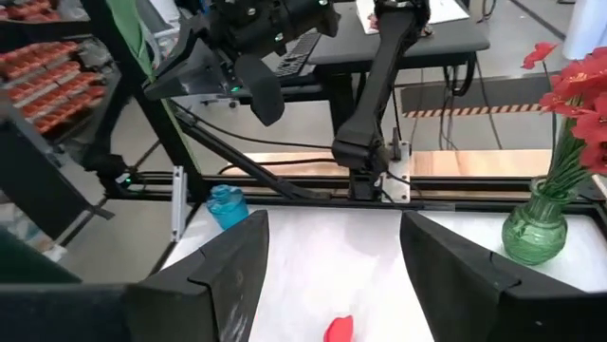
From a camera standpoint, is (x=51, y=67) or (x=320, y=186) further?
(x=51, y=67)

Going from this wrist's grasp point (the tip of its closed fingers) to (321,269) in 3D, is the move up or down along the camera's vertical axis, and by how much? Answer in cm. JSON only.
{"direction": "down", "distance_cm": 14.1}

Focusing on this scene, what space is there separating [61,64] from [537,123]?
439.4cm

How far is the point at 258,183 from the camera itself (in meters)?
0.664

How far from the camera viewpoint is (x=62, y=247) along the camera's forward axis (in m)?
1.900

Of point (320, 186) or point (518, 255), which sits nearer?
point (518, 255)

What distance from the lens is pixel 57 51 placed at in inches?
123.41

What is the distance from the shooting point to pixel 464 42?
2.472 feet

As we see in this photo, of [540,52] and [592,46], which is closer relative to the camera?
[540,52]

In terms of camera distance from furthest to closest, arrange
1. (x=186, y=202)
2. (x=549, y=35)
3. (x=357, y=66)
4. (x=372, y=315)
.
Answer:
(x=549, y=35) → (x=357, y=66) → (x=186, y=202) → (x=372, y=315)

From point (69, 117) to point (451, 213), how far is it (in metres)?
3.807

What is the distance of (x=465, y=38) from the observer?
771 mm

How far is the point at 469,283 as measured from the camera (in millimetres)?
66

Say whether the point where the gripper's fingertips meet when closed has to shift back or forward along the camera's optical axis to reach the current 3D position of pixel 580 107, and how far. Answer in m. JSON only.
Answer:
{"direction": "forward", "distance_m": 0.174}

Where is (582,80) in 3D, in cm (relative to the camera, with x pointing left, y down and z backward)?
(-25.3, -8.5, -27.7)

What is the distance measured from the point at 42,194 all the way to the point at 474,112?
2.980 m

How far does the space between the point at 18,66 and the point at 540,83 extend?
4603 mm

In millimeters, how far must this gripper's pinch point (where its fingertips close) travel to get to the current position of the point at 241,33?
235

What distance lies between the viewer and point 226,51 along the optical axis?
0.929 feet

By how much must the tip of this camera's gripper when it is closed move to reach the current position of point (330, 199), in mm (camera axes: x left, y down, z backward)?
(-35, 35, -488)

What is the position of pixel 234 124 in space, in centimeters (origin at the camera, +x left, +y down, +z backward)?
(64.9, -42.7, -274.0)

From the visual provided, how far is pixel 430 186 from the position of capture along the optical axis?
1.907 ft

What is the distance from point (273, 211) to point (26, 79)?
3.642 m

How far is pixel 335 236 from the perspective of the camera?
550 millimetres

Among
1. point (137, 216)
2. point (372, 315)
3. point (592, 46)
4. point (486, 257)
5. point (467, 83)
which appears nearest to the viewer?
point (486, 257)

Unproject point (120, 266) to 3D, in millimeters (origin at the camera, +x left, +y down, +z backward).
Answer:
(1052, 529, -1708)

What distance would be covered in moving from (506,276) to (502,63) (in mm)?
3313
